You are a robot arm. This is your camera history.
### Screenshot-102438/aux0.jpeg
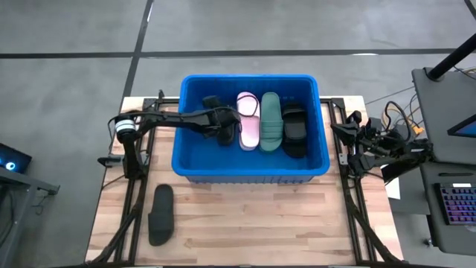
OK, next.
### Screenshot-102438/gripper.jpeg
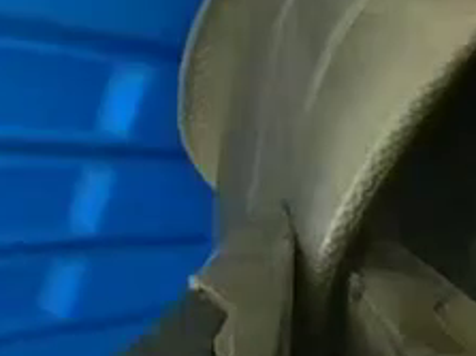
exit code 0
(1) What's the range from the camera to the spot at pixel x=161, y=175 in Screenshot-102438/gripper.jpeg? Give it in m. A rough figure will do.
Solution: 0.20 meters
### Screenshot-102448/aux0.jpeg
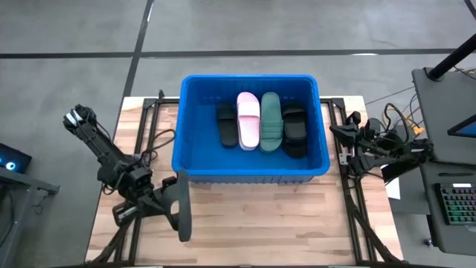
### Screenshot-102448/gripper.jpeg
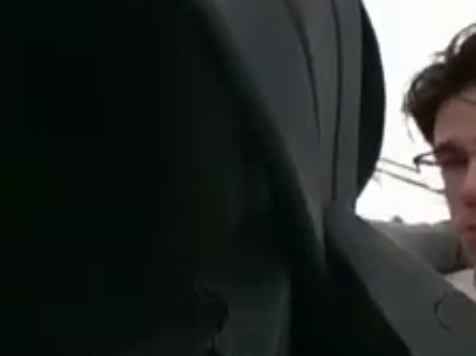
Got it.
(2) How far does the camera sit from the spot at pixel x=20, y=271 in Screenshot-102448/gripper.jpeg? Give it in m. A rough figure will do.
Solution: 0.13 meters
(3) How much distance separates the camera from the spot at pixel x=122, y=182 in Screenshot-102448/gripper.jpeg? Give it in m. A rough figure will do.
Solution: 0.13 meters
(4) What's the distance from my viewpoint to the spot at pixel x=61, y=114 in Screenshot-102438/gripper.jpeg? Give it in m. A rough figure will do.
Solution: 0.17 meters
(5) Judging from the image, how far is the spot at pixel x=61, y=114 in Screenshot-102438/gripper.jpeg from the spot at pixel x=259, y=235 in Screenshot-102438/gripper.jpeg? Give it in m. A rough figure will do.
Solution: 0.10 meters
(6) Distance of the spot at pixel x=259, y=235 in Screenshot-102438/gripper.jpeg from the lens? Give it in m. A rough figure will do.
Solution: 0.09 meters
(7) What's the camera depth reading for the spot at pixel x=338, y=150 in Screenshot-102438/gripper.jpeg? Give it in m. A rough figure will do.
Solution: 0.09 meters
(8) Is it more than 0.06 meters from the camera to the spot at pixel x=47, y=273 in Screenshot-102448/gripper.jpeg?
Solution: yes
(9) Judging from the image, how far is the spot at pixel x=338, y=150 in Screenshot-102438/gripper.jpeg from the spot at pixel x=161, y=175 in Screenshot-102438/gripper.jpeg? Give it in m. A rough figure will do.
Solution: 0.12 meters
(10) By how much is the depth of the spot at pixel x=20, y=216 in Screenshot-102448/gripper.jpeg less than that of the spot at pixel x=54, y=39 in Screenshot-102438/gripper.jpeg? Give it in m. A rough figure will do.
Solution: 0.03 meters
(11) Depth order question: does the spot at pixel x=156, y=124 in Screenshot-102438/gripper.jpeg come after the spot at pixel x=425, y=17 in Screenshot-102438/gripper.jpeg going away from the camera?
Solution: yes
